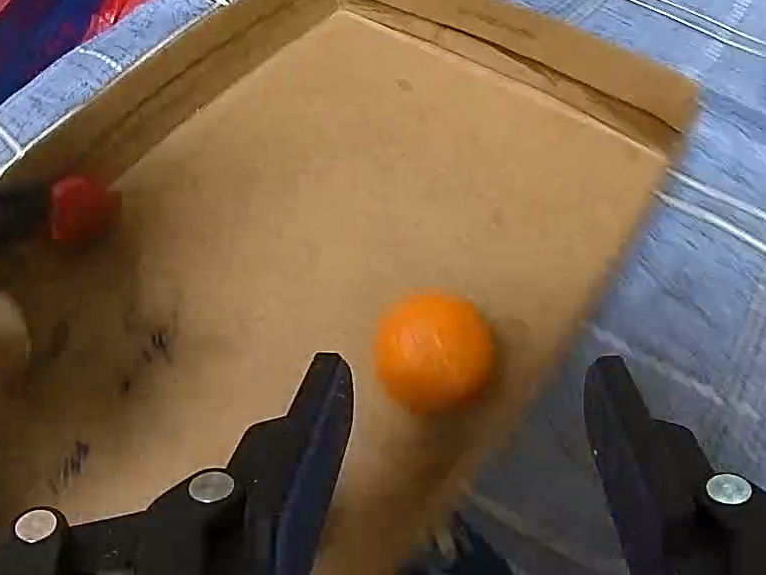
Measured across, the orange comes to 0.037 metres.
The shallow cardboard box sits 0.267 metres from the camera.
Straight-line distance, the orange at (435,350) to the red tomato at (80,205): 0.153 metres.
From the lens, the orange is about 0.168 metres away.
